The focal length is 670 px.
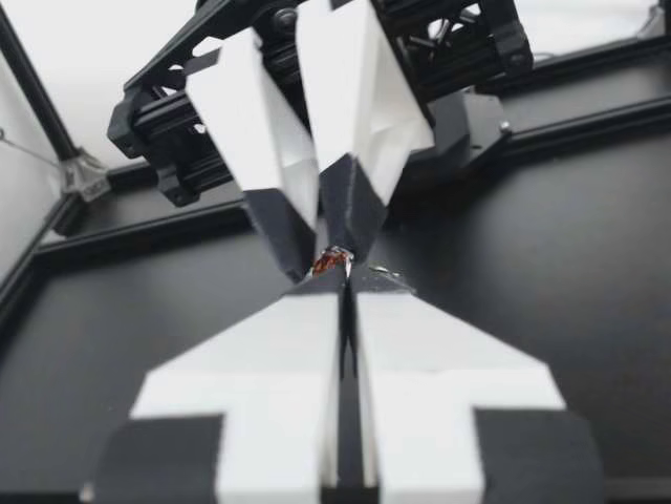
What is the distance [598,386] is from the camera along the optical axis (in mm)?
388

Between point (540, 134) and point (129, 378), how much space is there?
16.43 inches

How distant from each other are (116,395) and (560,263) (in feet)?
1.13

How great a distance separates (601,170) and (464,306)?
19.3 cm

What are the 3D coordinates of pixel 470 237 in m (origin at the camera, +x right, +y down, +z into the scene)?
(0.093, -0.009, 0.543)

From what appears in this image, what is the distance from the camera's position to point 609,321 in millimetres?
426

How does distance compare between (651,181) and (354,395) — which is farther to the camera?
(651,181)

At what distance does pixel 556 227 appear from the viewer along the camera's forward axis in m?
0.52

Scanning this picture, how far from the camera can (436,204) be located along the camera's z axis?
1.962 ft

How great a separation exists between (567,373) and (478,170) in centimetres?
26.8

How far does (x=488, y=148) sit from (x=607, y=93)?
0.17 meters

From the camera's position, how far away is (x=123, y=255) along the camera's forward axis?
0.69 meters

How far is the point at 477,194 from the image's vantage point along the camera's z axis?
23.34 inches

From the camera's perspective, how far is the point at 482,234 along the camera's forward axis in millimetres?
543

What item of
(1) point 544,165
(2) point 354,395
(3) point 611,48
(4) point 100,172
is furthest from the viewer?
(4) point 100,172

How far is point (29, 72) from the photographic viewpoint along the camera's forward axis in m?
0.78

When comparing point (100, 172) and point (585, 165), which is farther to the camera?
point (100, 172)

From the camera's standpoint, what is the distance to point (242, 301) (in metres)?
0.56

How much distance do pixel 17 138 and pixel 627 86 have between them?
26.46 inches

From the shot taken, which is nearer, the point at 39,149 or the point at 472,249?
the point at 472,249

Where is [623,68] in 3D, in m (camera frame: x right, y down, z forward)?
(0.287, -0.193, 0.717)

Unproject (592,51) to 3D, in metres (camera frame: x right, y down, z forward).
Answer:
(0.263, -0.219, 0.743)

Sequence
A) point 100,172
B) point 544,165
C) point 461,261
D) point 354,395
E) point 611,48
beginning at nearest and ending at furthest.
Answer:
point 354,395
point 461,261
point 544,165
point 611,48
point 100,172
